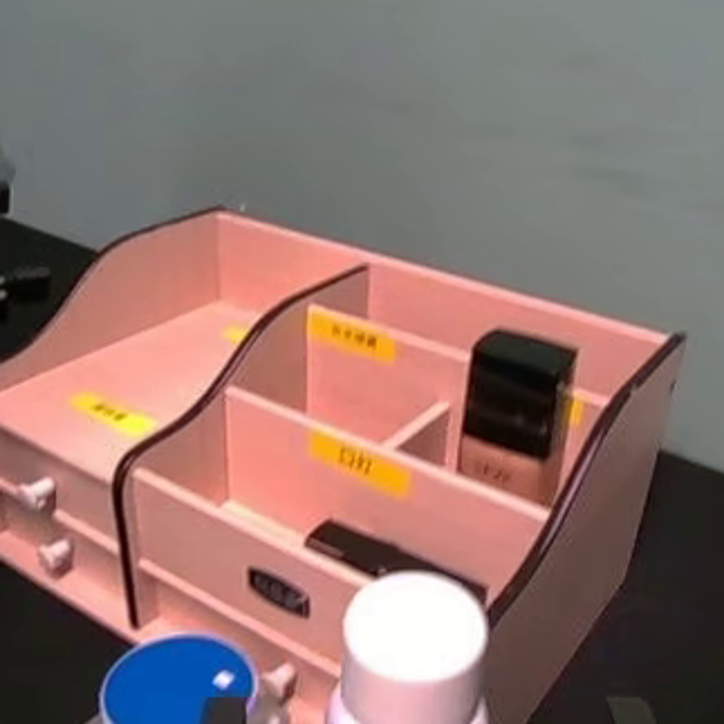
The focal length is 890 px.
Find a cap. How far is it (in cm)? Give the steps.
Location: (418, 630)
Opposite edges: (344, 652), (483, 660)
Size in pixels = √((483 − 344)² + (660 − 652)²) = 139 px
True size ≈ 3.3 cm
Depth = focal length × true size / size in pixels = 890 × 3.3 / 139 = 21.1 cm
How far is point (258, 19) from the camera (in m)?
0.633
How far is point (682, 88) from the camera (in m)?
0.489
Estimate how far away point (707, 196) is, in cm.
50.6
